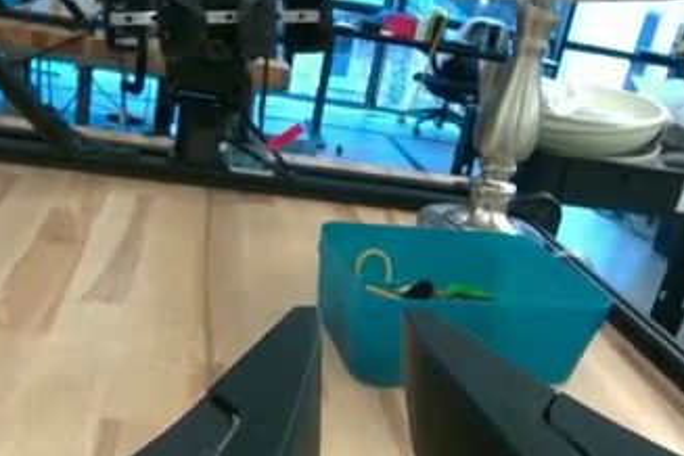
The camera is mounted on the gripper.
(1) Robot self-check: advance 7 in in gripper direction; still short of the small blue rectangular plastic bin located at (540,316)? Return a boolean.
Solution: true
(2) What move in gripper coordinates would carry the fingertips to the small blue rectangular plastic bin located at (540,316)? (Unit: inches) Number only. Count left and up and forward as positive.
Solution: (-5.4, -6.0, 11.7)
